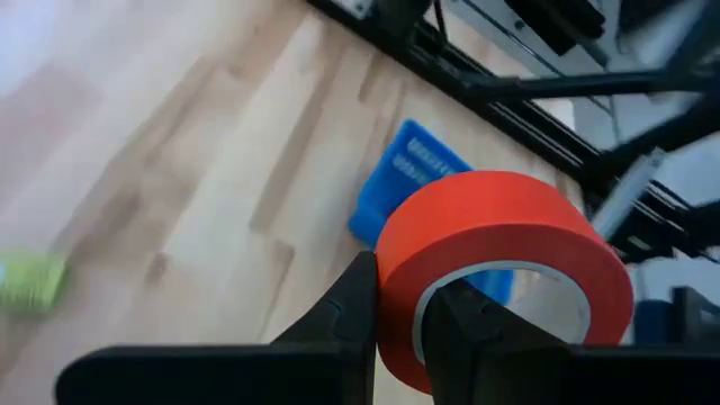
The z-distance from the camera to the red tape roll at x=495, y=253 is 8 cm.
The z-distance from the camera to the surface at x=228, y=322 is 25 cm.
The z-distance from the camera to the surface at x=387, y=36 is 44 cm.
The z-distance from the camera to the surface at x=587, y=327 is 9 cm.
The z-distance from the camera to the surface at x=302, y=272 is 29 cm.
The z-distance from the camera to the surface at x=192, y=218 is 27 cm.
